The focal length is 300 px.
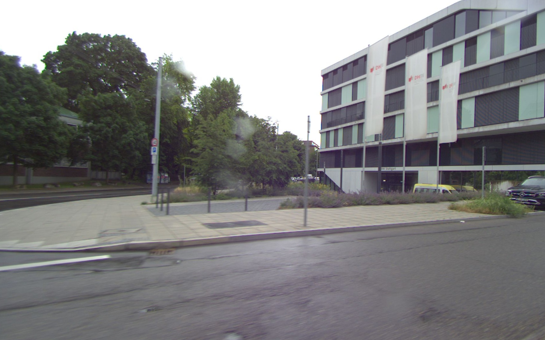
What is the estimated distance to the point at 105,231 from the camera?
8089 millimetres

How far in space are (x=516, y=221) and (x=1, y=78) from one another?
33320 millimetres

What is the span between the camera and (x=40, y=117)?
25030 millimetres

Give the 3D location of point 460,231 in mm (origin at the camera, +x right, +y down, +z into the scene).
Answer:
(5631, 1782, 8768)

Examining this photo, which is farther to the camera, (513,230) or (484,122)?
(484,122)

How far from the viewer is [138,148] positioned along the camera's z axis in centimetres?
3793

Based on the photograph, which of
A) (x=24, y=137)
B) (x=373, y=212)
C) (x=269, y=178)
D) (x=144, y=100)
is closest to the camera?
(x=373, y=212)

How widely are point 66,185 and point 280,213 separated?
2851 centimetres

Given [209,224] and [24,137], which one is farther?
[24,137]

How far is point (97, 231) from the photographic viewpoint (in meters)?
8.29

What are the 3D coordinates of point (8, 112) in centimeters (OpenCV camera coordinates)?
(-2001, -417, 2345)

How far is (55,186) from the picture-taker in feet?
94.6

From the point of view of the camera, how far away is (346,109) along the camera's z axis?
51.5 metres

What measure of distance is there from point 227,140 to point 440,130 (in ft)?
44.7

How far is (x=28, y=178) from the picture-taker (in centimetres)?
3203

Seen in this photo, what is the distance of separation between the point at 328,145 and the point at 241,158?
36221mm

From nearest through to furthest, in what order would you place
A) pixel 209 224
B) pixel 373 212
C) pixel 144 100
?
pixel 209 224, pixel 373 212, pixel 144 100

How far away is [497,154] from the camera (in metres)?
30.3

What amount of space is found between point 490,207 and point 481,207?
336 millimetres

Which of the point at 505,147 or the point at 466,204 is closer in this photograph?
the point at 466,204

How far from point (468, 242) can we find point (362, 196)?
752 cm

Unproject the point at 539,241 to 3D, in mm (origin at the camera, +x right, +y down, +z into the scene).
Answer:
(6874, 1770, 7476)

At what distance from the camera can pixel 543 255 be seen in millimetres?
6071
